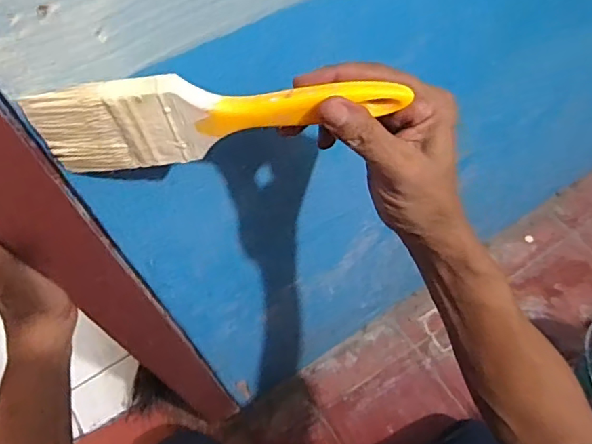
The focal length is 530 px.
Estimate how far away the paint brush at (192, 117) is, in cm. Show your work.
Edges: (39, 134), (412, 89)
True span across the view ≈ 21.4 cm
Span in pixels = √((412 − 39)² + (134 − 89)²) = 376 px
Distance = focal length × true span / span in pixels = 530 × 21.4 / 376 = 30.2 cm
